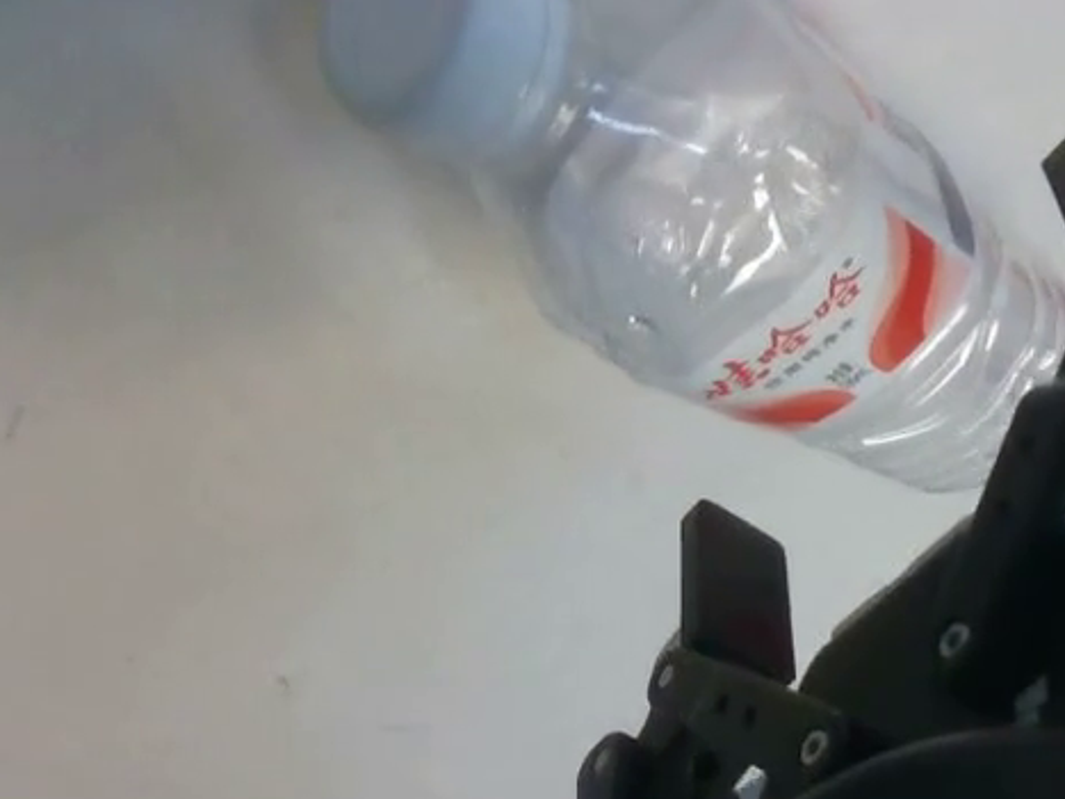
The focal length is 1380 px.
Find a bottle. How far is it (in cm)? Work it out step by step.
Pixel: (744, 268)
Opposite edges: (563, 328), (839, 56)
Size in the image = √((839 − 563)² + (328 − 56)²) = 388 px
True size ≈ 6.5 cm
Distance from the camera = focal length × true size / size in the image = 1380 × 6.5 / 388 = 23.1 cm
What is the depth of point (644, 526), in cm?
42.1
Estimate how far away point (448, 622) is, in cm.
41.5
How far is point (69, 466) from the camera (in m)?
0.28
